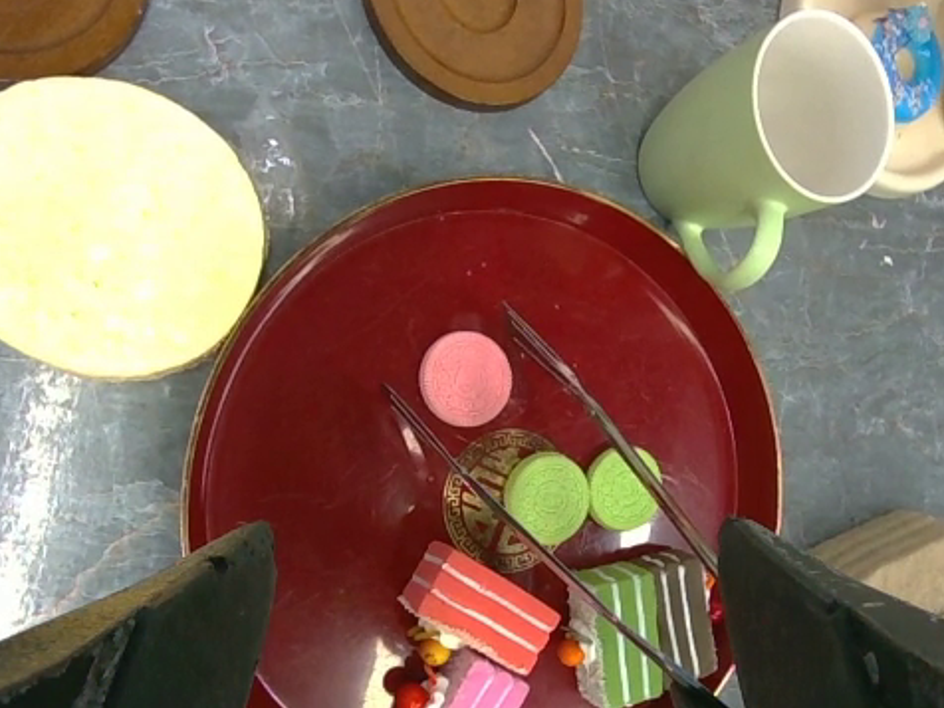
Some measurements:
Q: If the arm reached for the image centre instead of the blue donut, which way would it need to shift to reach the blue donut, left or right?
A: right
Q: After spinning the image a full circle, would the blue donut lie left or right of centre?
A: right
